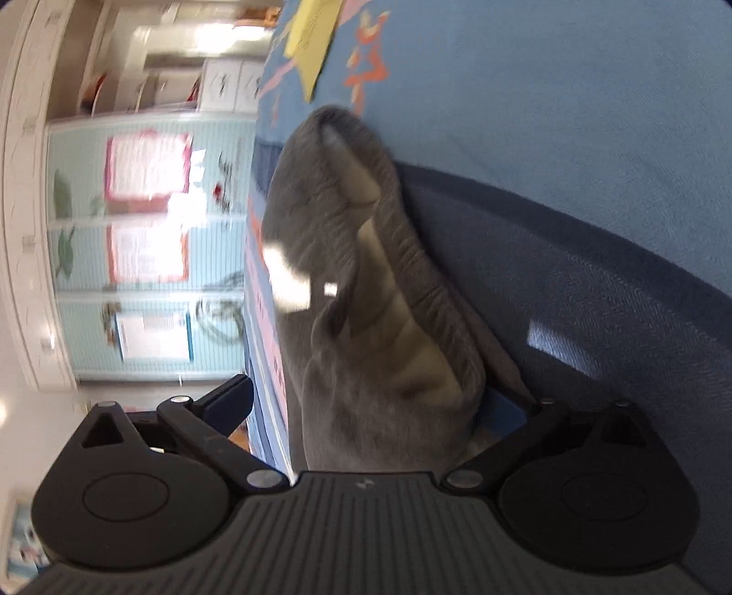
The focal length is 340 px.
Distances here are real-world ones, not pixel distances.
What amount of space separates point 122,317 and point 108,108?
166.3 centimetres

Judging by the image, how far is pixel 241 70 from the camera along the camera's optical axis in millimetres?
1852

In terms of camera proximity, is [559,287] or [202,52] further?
[202,52]

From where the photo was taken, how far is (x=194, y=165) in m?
2.011

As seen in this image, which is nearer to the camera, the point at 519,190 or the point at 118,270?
the point at 519,190

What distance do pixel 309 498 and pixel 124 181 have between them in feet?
8.471

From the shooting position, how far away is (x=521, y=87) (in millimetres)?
127

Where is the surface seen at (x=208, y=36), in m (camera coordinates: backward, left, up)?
(-3.167, 2.115, 3.475)

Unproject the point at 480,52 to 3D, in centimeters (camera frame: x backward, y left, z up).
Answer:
(-14.7, -6.3, 13.7)

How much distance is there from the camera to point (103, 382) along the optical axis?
224.0cm

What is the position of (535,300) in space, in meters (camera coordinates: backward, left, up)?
(-0.133, -0.071, -0.001)

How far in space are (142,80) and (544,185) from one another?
3171 mm

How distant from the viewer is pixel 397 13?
0.221 meters

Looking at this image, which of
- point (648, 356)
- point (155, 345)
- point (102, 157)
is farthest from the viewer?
point (155, 345)

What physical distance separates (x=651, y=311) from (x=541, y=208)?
0.064 m

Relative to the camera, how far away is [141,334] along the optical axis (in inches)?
88.82

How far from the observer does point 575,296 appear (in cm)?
11.3

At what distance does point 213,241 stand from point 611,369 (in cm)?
252.2

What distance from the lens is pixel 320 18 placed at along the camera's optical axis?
41.6 centimetres

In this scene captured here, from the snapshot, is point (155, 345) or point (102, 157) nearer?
point (102, 157)

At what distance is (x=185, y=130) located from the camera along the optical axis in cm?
188.6

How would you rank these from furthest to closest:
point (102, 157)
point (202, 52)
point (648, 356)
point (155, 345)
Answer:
1. point (202, 52)
2. point (155, 345)
3. point (102, 157)
4. point (648, 356)

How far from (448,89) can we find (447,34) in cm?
4.5
